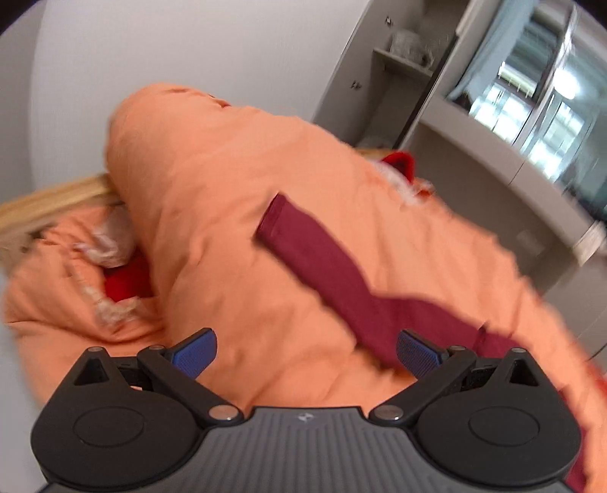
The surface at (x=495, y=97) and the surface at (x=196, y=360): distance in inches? ~104.9 inches.
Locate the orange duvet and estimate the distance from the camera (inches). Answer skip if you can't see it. (x=235, y=197), 10.8 inches
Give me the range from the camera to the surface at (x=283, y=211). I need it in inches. ~11.8 inches.
